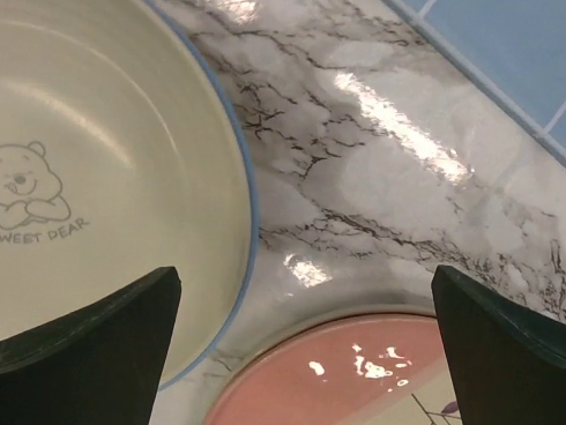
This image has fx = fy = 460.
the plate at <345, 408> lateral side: right
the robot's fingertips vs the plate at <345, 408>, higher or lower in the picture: higher
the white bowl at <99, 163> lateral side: left
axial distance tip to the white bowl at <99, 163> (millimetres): 68
